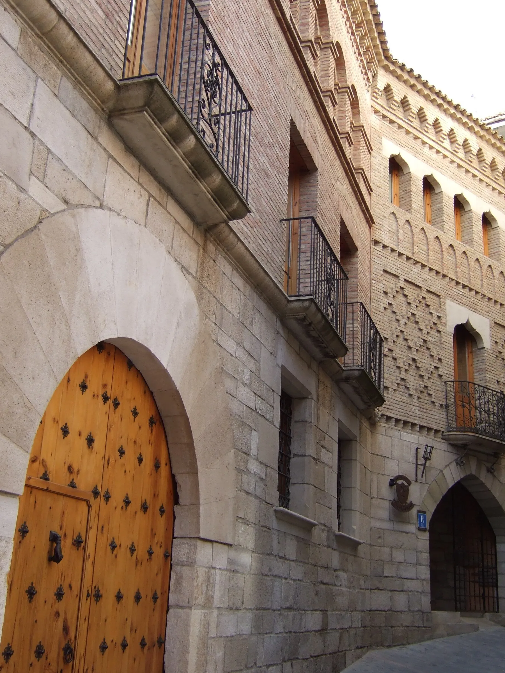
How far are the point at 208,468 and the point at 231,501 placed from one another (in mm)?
389

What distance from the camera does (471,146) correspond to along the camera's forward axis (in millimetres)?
15261

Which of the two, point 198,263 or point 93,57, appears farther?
point 198,263

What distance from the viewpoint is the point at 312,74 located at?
28.8 ft

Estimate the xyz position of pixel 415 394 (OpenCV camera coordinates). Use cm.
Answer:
(258, 91, 1238)

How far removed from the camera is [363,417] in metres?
10.8

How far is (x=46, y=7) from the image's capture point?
3.65m

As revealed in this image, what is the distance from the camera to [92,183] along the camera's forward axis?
415cm

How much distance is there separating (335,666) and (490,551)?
6513 mm

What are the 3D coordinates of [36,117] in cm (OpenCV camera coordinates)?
(-101, -102, 369)

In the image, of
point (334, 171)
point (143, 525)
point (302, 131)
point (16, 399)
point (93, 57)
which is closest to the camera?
point (16, 399)

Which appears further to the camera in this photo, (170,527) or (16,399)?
(170,527)

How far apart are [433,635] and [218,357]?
7.74 m

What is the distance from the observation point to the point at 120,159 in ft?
14.7

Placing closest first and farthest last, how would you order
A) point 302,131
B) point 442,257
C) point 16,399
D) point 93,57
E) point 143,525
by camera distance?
point 16,399 < point 93,57 < point 143,525 < point 302,131 < point 442,257

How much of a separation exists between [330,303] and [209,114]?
353 cm

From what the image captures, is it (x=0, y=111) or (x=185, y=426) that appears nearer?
(x=0, y=111)

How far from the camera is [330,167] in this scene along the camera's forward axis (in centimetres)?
979

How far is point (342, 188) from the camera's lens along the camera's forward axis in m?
10.4

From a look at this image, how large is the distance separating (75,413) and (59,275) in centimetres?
89

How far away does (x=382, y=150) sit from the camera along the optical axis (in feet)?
43.7

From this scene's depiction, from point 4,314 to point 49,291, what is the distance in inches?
14.5

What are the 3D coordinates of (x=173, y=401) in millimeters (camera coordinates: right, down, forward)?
(-515, 424, 5140)
